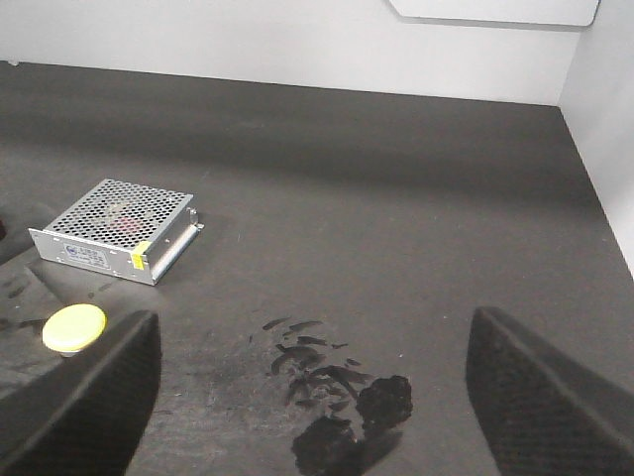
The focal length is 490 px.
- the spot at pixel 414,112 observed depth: 0.776 metres
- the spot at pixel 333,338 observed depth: 0.414 metres
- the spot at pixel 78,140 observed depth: 0.697 metres
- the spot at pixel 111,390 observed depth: 0.092 metres
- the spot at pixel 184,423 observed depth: 0.353 metres
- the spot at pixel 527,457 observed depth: 0.093 metres
